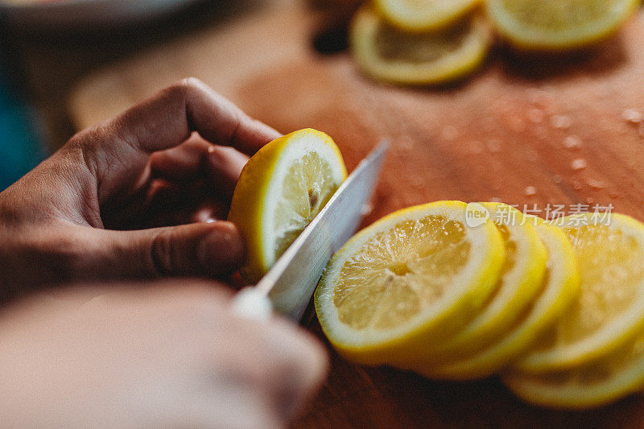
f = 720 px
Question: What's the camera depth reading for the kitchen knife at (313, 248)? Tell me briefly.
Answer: Depth: 225 mm.

